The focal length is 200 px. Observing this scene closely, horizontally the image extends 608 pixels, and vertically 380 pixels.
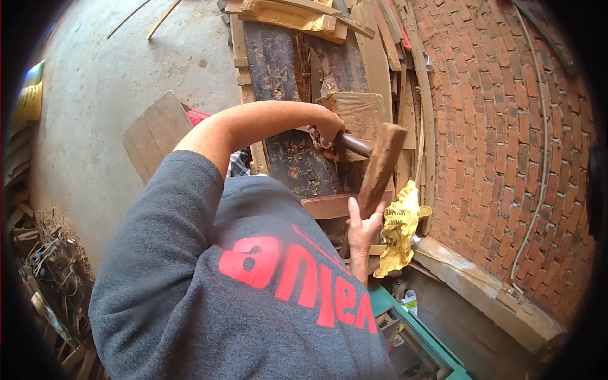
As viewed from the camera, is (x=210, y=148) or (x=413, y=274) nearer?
(x=210, y=148)

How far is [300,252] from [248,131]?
158 millimetres

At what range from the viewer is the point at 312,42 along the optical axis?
51.0cm

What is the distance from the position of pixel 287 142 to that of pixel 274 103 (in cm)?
31.4

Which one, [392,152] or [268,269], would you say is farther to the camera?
[392,152]

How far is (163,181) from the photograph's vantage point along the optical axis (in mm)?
129

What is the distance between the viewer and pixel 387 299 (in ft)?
4.805

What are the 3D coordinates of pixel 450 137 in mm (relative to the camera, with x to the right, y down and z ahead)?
(1053, -386, 1080)

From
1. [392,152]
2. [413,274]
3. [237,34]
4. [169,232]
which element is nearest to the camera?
[169,232]

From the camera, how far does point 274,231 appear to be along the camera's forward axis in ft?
0.609

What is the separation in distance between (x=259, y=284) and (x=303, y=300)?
4.5 centimetres

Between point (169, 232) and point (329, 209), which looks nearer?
point (169, 232)

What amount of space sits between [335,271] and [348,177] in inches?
19.76

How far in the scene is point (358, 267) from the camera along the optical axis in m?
0.383

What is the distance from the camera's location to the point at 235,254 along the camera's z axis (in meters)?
0.141

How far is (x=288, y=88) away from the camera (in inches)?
20.69

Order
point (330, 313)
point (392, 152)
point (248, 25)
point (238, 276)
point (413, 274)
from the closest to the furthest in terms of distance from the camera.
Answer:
point (238, 276)
point (330, 313)
point (392, 152)
point (248, 25)
point (413, 274)

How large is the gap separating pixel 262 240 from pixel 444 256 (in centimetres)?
169.6

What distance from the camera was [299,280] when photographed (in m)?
0.165

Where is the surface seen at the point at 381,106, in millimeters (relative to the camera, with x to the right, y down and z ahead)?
(214, -234, 477)

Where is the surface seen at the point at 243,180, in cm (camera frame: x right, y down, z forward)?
(-12.0, -2.1, 37.0)

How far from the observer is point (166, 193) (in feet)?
0.405

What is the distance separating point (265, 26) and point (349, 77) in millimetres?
331
